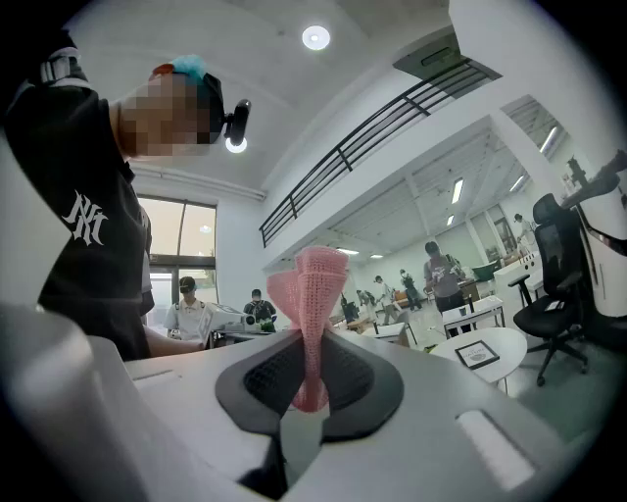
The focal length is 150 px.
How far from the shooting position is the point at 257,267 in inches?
152.28

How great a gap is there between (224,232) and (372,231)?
4.099 metres

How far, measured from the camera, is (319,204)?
100.67 inches

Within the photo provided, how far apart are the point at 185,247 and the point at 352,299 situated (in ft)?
18.253

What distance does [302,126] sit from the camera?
2968mm

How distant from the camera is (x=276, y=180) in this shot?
405.4 cm

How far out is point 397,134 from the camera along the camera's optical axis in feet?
5.649

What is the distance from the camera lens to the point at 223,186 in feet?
11.881

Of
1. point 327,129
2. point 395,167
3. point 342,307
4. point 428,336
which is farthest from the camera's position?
point 342,307

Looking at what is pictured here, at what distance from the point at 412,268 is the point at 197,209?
25.086ft

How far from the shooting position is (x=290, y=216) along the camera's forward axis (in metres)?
3.387

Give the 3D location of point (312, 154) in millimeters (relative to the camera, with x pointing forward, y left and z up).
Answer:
(3068, 17, 2385)

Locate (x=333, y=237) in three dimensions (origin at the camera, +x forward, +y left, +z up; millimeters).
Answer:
(3635, -517, 457)

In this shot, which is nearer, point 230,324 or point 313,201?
point 230,324

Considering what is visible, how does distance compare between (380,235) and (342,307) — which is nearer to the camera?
(380,235)

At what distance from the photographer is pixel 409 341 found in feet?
8.418

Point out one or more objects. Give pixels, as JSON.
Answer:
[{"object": "dark balcony railing", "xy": [392, 119]}]

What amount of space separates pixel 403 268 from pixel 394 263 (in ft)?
1.393
